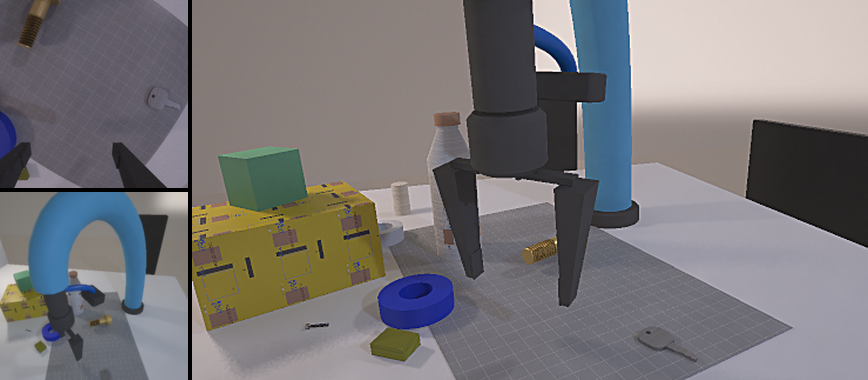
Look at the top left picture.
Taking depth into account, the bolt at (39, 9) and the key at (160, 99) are 6.9 inches apart.
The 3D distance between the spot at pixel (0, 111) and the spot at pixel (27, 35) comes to 4.2 inches.
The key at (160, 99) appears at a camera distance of 7.5 inches.
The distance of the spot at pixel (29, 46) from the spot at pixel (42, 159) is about 5.7 inches.
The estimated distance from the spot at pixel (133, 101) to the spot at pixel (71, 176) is 5.1 inches.
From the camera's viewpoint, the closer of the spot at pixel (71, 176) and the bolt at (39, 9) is the bolt at (39, 9).
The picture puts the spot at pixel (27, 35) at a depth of 6.1 inches.
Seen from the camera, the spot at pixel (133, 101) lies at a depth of 7.6 inches.
